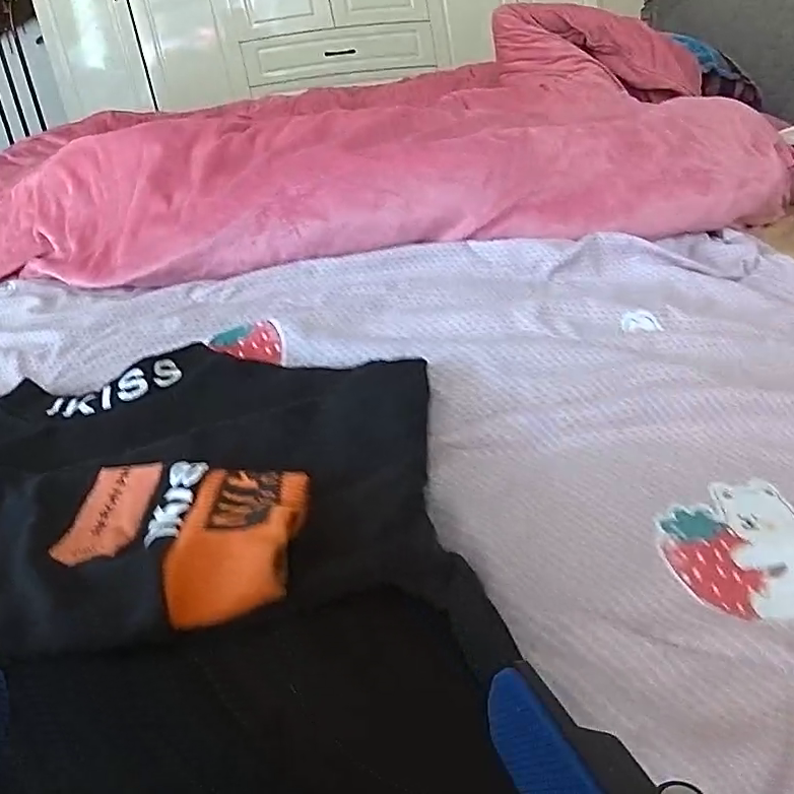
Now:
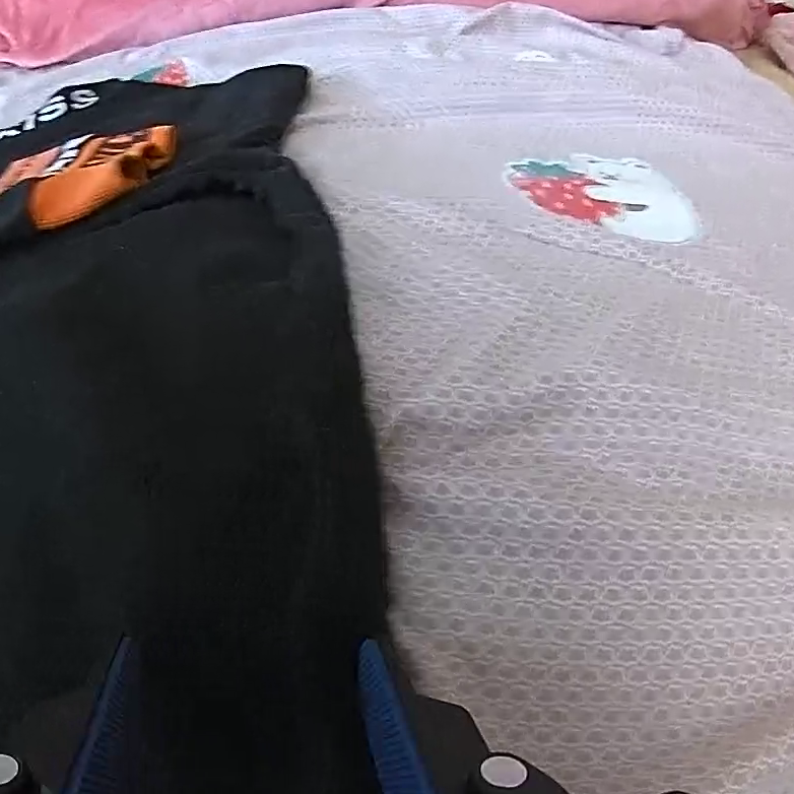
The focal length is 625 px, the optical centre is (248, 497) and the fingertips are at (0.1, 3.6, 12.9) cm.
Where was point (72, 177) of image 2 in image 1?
[204, 549]
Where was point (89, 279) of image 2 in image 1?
[264, 737]
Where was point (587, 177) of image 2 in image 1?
[730, 529]
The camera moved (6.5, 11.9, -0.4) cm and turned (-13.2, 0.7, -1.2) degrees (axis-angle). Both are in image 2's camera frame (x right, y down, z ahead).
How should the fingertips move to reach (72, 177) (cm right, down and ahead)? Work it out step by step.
In image 1: (204, 549)
Lens distortion: too large to triangulate
Depth ≈ 26.0 cm
Right of the camera ≈ -8.4 cm
Down from the camera ≈ -15.2 cm
Offset = (right, down, depth) − fingertips = (-8.4, -15.2, 26.0) − (0.1, 3.6, 12.9) = (-8.5, -18.8, 13.1) cm
Would closing now pinch that exact spot? no
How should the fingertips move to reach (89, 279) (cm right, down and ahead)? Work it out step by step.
In image 1: (264, 737)
Lens distortion: too large to triangulate
Depth ≈ 21.6 cm
Right of the camera ≈ -5.9 cm
Down from the camera ≈ -8.1 cm
Offset = (right, down, depth) − fingertips = (-5.9, -8.1, 21.6) − (0.1, 3.6, 12.9) = (-6.0, -11.7, 8.7) cm
Would closing now pinch that exact spot? no
